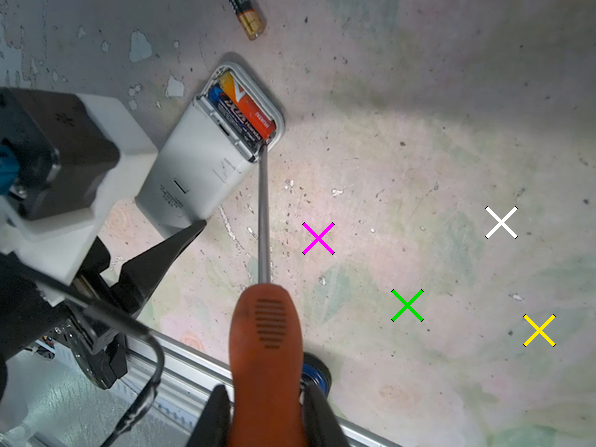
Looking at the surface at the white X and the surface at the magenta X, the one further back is the surface at the magenta X.
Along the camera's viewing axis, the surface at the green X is 213 millimetres out.
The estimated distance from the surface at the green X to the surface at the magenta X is 70 millimetres.
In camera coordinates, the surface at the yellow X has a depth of 194 millimetres.
